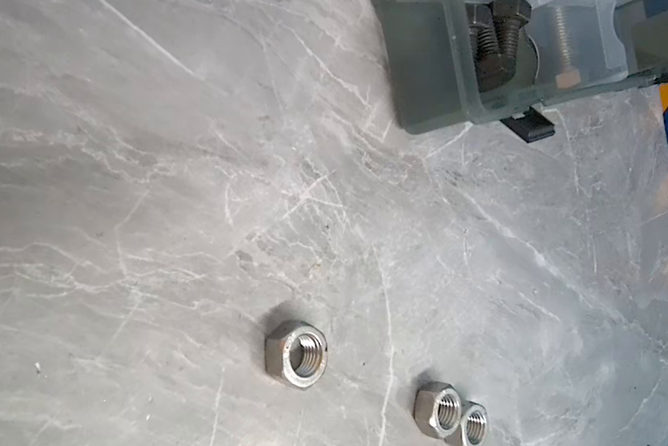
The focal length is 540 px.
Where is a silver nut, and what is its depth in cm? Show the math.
Location: (298, 345)
Endpoints: (265, 354), (326, 354)
Size in pixels = 326 - 265 = 61 px
Physical size ≈ 2.6 cm
Distance = focal length · physical size / size in pixels = 540 · 2.6 / 61 = 23.0 cm
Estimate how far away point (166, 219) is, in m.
0.196
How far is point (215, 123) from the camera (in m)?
0.210
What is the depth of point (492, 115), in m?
0.243
